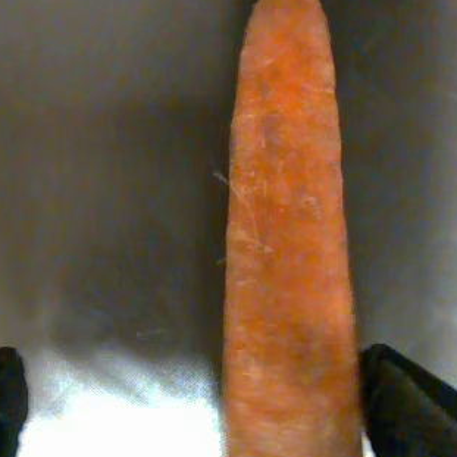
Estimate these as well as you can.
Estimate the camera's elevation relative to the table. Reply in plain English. The lens's height over the table is 98 millimetres.
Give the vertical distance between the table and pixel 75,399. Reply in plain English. Relative to the table, the height of pixel 75,399 is 0 millimetres.
